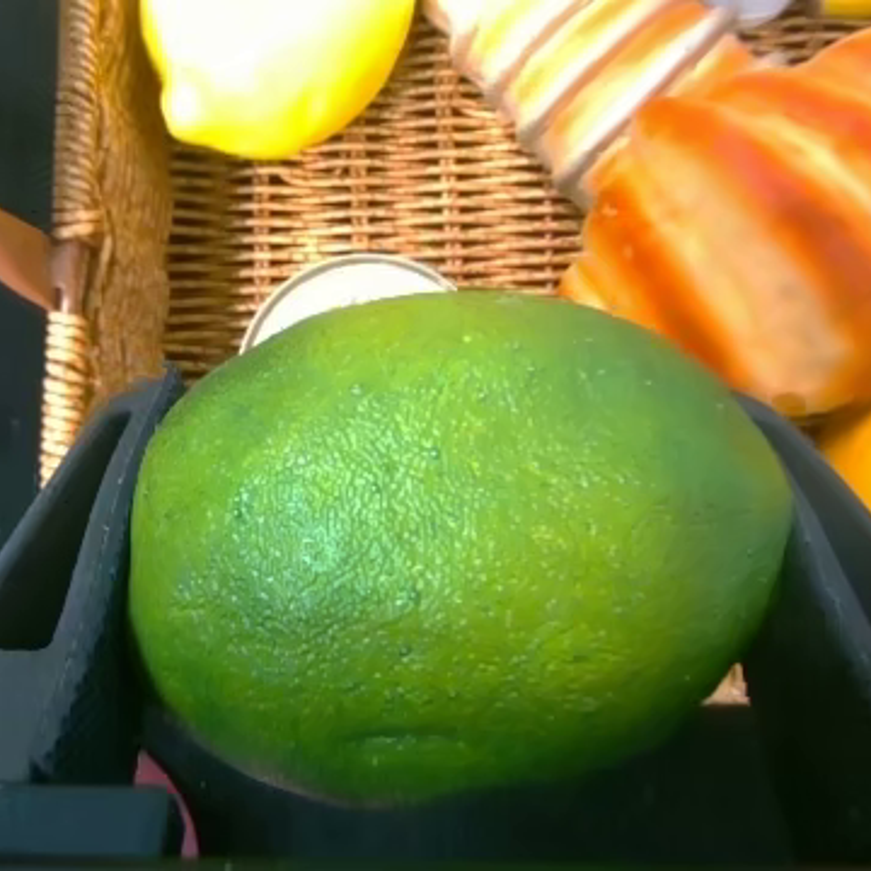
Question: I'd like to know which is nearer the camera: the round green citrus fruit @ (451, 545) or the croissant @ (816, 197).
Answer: The round green citrus fruit.

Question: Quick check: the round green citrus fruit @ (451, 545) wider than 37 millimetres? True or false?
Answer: True.

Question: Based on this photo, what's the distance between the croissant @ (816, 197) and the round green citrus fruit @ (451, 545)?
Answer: Around 5.2 inches.

